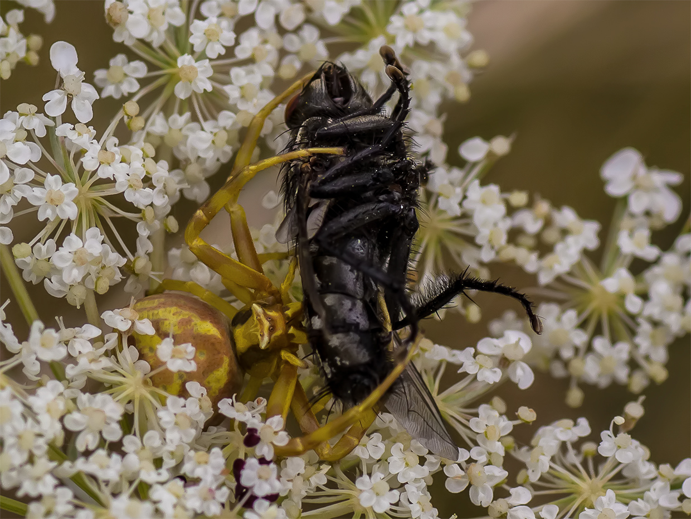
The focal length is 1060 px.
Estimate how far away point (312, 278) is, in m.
0.03
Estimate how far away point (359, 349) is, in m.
0.03
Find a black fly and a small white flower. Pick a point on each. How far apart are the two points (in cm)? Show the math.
Black fly: at (364, 243), depth ≈ 3.0 cm
Small white flower: at (69, 85), depth ≈ 3.1 cm
Difference in the image plane ≈ 1.0 cm
Depth difference = 3.1 − 3.0 = 0.1 cm
Straight-line distance = √(difference in the image plane² + depth difference²) = √(1.0² + 0.1²) = 1.0 cm
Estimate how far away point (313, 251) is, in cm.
3.0
